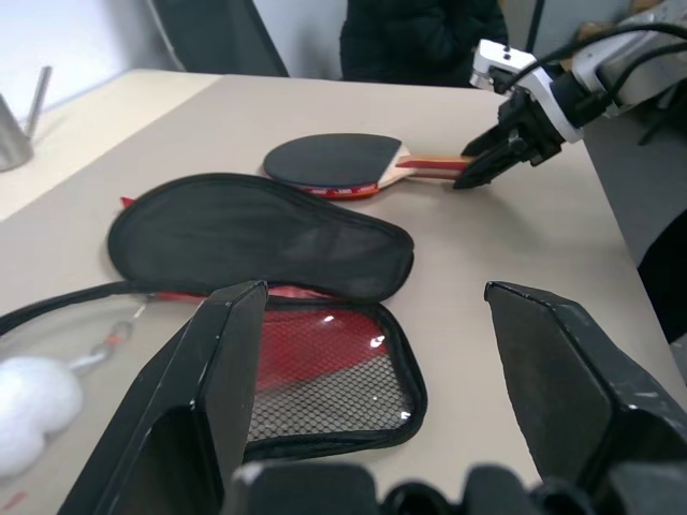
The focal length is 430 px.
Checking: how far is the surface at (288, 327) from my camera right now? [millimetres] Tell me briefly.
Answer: Somewhere near 280 millimeters.
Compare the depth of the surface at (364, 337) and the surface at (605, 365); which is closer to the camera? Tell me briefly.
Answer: The surface at (605, 365), by the look of it.
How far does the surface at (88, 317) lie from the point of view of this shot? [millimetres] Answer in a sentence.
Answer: The surface at (88, 317) sits about 297 millimeters away.
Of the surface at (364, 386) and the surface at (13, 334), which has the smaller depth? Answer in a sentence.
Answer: That's the surface at (364, 386).
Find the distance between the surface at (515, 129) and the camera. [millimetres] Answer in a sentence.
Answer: Its depth is about 367 millimeters.
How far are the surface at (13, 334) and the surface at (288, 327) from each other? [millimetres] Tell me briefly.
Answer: Roughly 190 millimeters in a straight line.
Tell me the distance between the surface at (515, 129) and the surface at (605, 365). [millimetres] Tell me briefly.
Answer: Around 348 millimeters.
